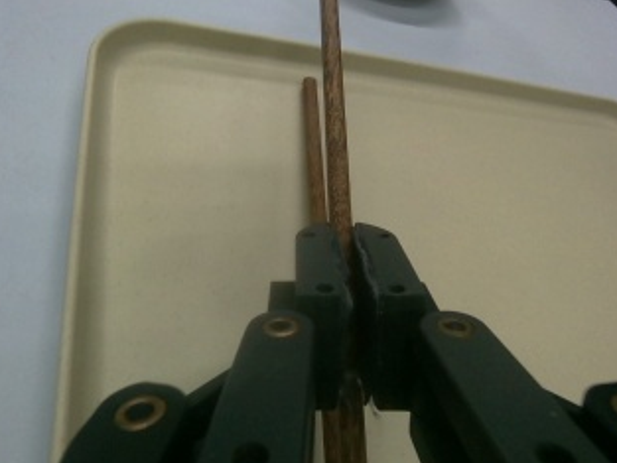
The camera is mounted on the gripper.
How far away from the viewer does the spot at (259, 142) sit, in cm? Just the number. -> 19.2
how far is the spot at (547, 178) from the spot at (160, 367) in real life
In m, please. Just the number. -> 0.238
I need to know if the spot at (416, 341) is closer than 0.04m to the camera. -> no
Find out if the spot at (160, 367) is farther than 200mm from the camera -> no
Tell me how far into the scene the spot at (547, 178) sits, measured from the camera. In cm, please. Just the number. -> 25.6
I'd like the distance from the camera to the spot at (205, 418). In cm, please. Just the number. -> 6.3
